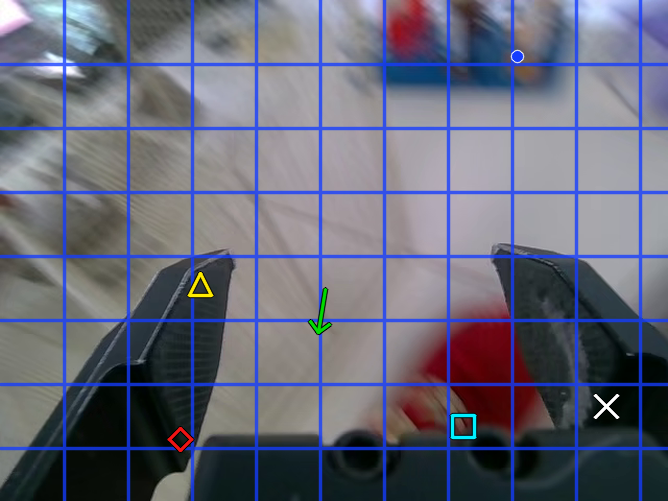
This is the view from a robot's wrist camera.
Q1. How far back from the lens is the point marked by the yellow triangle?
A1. Approximately 8.1 cm

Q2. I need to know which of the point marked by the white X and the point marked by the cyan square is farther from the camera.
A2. The point marked by the cyan square

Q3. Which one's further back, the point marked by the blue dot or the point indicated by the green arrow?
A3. The point marked by the blue dot

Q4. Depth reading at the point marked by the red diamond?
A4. Approximately 6.7 cm

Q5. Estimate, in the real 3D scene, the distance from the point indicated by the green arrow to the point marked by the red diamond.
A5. Approximately 25.2 cm

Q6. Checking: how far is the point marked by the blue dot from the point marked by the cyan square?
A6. Approximately 36.5 cm

